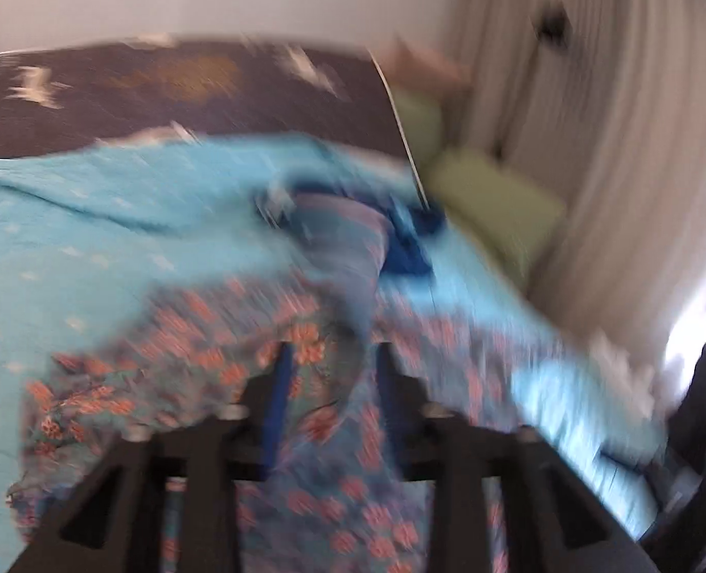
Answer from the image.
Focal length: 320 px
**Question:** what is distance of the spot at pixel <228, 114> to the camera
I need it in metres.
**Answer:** 0.726 metres

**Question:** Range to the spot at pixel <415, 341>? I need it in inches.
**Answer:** 13.0 inches

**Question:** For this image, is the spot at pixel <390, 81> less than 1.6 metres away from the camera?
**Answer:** Yes

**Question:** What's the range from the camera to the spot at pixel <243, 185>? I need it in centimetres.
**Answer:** 64.6 centimetres

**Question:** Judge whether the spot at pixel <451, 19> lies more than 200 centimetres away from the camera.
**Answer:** No

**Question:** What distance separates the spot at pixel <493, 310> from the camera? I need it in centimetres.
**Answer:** 57.7 centimetres

